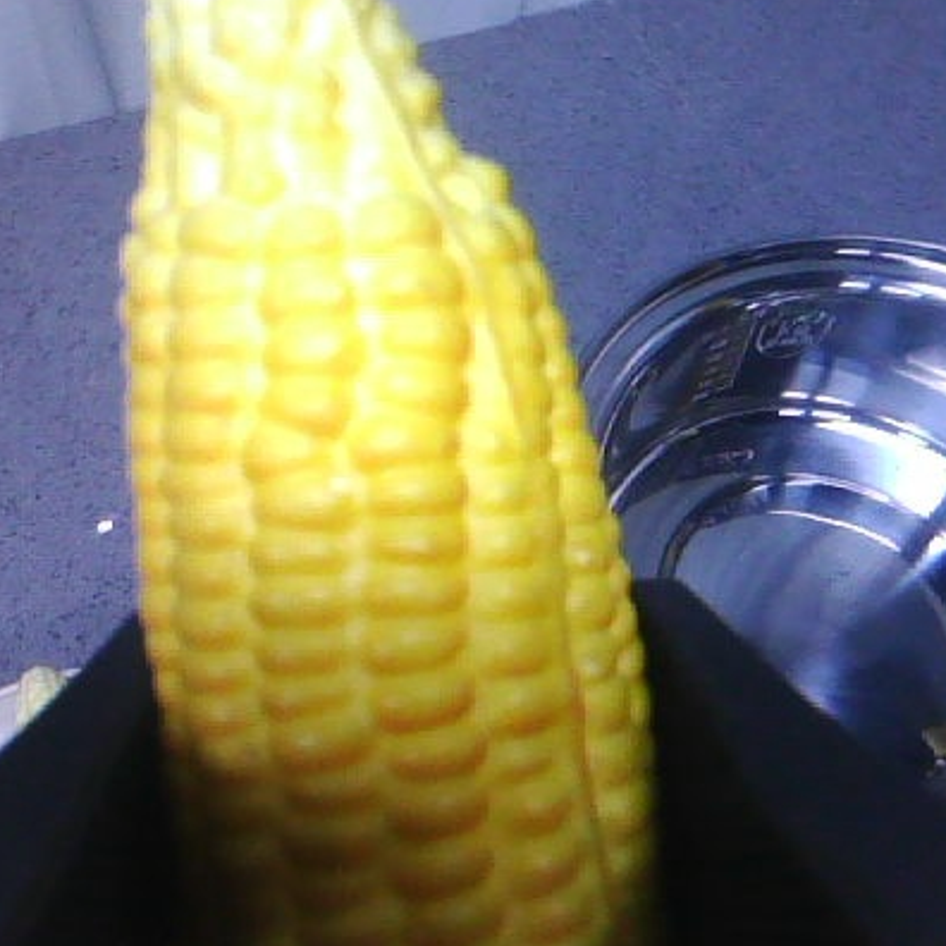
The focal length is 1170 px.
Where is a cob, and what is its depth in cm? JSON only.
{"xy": [392, 641], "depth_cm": 8.2}
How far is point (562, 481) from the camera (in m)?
0.092
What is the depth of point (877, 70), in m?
0.704
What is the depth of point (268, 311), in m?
0.085
